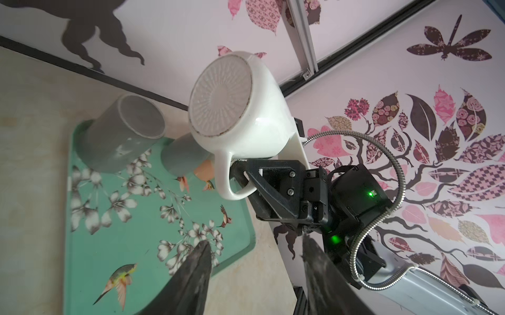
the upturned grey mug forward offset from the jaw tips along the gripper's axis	16.9 cm
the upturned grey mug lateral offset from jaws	18.8 cm to the left
